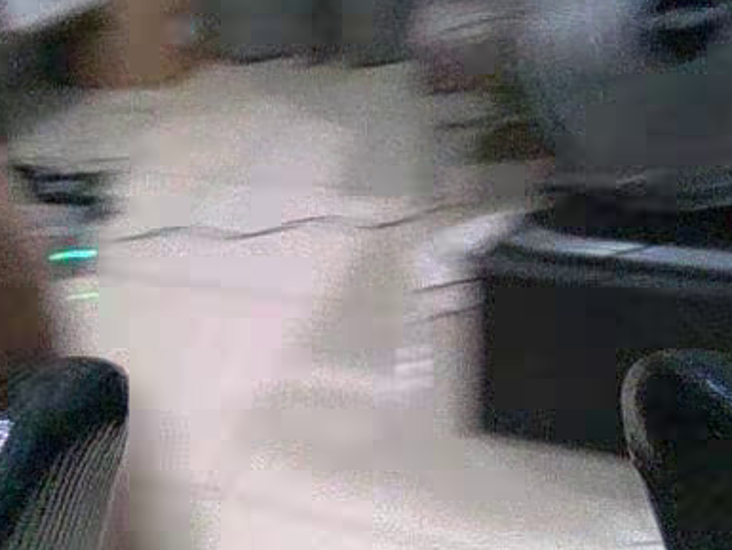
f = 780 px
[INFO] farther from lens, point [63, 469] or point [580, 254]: point [580, 254]
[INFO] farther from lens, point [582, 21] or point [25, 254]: point [582, 21]
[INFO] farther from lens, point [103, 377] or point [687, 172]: point [687, 172]
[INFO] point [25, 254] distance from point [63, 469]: 803 mm
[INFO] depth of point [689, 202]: 1033 mm
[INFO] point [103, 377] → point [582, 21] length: 986 mm
